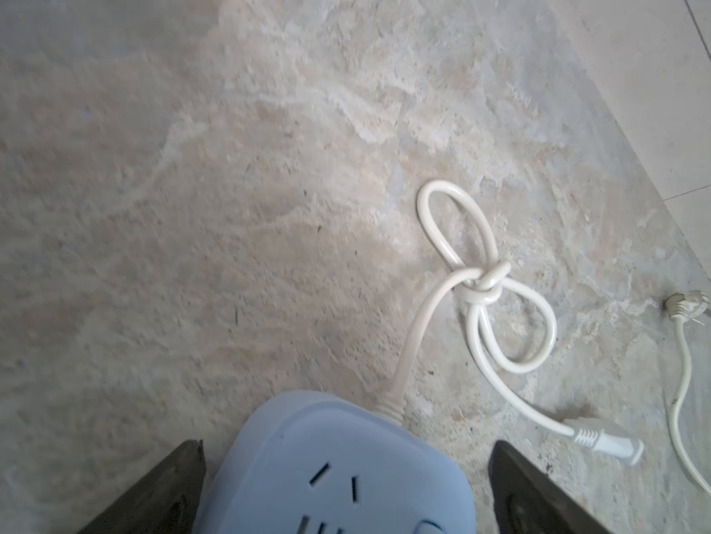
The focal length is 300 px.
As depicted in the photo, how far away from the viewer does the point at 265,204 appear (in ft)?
0.426

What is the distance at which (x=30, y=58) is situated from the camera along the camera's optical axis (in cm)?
9.9

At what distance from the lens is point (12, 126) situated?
92 millimetres

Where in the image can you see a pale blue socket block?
[334,471]

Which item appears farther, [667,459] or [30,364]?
[667,459]

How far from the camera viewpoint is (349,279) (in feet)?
0.470

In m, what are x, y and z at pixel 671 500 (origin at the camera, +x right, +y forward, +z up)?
(0.280, 0.269, -0.193)

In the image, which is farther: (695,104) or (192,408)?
(695,104)

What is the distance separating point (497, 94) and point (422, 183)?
0.128 m

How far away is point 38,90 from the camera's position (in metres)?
0.098

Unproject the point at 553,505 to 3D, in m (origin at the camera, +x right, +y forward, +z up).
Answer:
(0.044, 0.066, -0.049)

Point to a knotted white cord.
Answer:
[480, 278]

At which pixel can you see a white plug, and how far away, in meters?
(684, 304), 0.338 meters

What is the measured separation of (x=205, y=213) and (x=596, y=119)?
1.379ft

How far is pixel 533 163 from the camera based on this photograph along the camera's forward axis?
0.850ft

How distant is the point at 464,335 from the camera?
0.176 meters

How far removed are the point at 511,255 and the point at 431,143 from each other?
92 millimetres

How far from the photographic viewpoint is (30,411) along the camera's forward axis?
0.260 ft

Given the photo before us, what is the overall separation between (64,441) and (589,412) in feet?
0.998

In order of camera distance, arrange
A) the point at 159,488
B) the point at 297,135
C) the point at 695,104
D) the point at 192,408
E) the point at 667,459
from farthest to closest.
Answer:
the point at 695,104 → the point at 667,459 → the point at 297,135 → the point at 192,408 → the point at 159,488
